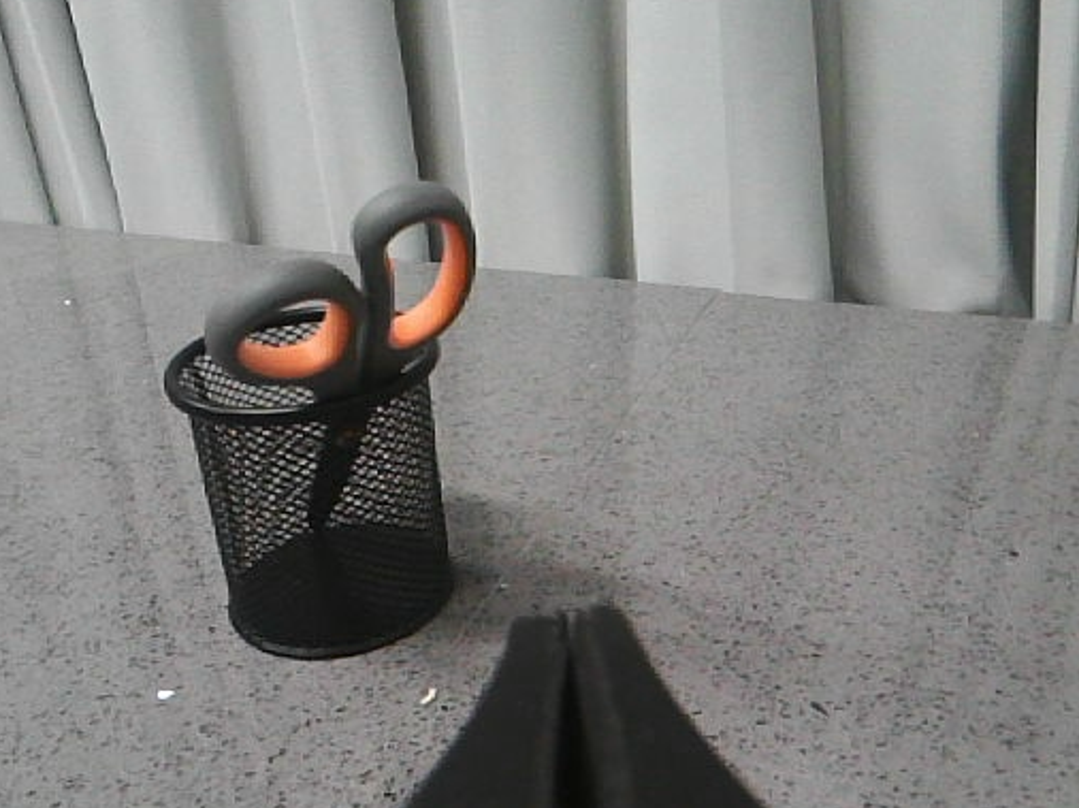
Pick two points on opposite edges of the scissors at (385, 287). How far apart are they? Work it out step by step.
Actual size ≈ 7.6 cm
Opposite edges: (248, 380), (472, 229)
Size in pixels = √((472 - 248)² + (380 - 229)²) = 270 px
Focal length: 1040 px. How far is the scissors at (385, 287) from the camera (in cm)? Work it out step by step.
Depth = focal length × actual size / size in pixels = 1040 × 7.6 / 270 = 29.3 cm
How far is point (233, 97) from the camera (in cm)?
78.4
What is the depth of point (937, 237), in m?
0.671
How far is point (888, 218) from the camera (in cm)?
67.9
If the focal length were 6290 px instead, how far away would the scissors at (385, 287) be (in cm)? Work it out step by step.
Depth = focal length × actual size / size in pixels = 6290 × 7.6 / 270 = 177.1 cm
